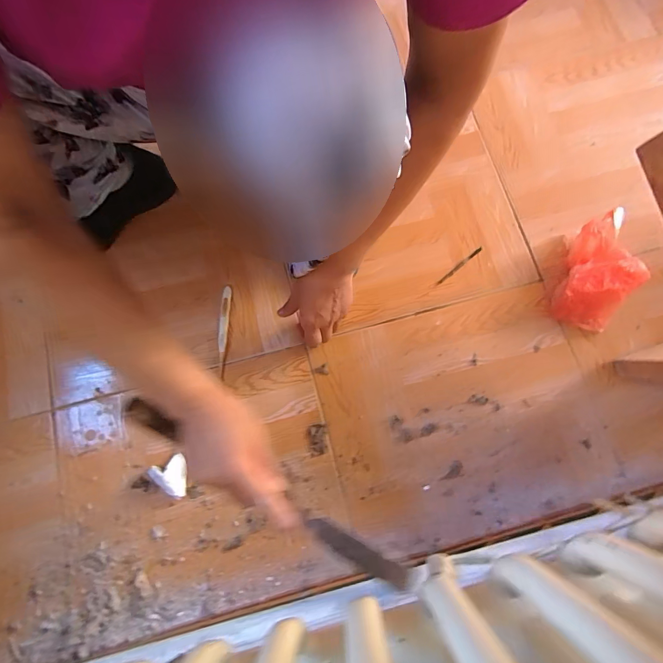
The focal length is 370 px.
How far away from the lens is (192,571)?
0.52 metres

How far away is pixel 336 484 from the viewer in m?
0.54

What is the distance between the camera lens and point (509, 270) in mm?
610

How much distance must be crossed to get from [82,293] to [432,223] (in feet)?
1.71

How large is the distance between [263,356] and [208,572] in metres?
0.31

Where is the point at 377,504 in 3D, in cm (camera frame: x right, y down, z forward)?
(6.5, 24.6, 52.6)

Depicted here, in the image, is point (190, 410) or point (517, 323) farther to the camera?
point (517, 323)

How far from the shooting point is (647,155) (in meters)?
0.45

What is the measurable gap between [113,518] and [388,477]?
0.40 m

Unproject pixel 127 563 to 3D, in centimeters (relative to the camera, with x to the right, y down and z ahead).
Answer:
(-28.5, 32.4, 51.5)

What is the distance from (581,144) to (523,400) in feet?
1.60

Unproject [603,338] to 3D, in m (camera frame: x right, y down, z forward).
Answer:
(0.427, 0.011, 0.577)

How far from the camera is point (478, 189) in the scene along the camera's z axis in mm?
640

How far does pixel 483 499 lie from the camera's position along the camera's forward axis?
53.1 centimetres

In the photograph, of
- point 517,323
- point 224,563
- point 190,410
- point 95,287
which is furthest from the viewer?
point 517,323

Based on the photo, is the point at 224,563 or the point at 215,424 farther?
the point at 224,563

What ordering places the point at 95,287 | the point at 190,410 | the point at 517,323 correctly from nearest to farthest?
the point at 95,287 → the point at 190,410 → the point at 517,323

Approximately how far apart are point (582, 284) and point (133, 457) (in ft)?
2.36

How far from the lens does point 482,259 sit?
2.023 ft

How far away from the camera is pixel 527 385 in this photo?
563 mm

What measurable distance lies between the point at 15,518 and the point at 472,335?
733 millimetres

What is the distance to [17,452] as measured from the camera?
548 mm

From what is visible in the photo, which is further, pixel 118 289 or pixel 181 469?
pixel 181 469
